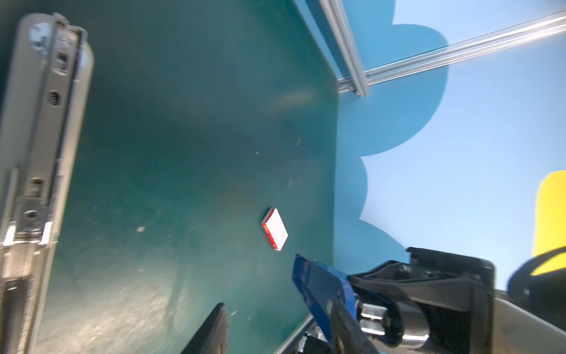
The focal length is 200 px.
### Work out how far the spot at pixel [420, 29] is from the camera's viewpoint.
20.1 inches

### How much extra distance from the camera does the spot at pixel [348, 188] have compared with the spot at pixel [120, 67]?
21.2 inches

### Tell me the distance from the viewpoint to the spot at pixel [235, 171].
11.9 inches

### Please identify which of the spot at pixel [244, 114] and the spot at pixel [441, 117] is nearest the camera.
the spot at pixel [244, 114]

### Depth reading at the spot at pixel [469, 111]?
21.9 inches

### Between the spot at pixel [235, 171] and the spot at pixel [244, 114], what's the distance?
3.4 inches

